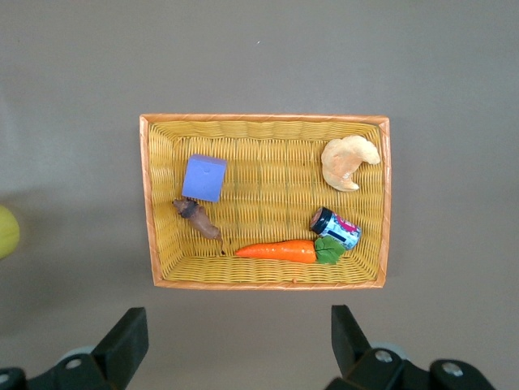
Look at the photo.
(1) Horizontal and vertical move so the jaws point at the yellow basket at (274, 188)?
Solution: 3.8 centimetres right, 2.6 centimetres up
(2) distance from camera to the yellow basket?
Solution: around 56.2 centimetres
